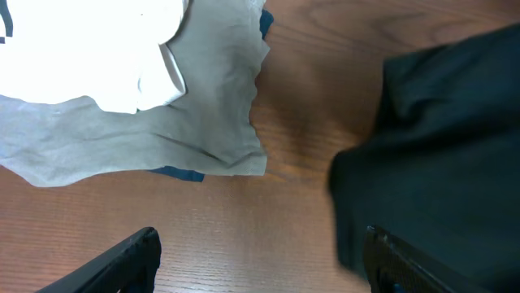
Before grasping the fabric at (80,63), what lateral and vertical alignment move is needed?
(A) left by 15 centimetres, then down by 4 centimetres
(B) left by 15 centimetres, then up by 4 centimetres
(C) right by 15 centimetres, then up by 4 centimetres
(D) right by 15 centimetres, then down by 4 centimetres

B

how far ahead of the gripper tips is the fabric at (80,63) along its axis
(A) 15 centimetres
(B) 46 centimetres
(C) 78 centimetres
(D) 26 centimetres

A

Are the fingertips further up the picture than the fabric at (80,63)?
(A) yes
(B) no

B

